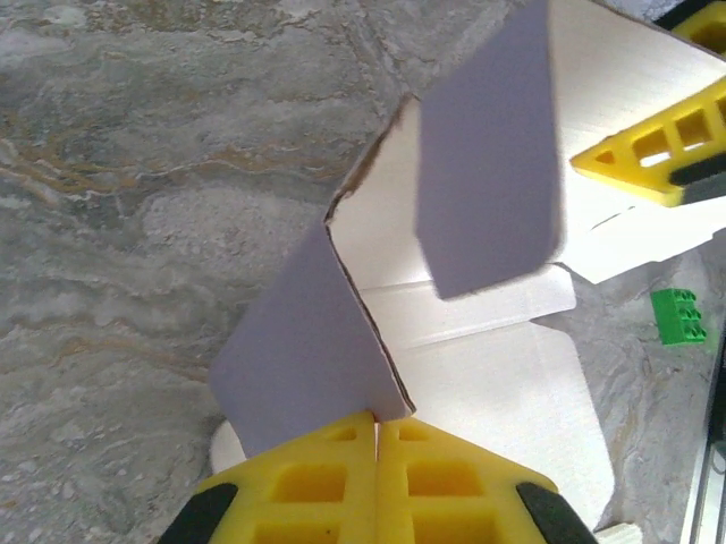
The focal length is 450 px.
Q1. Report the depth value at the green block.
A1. 38.2cm

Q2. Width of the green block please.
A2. 4.0cm

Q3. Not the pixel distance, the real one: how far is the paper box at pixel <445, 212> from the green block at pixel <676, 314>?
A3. 39.1cm

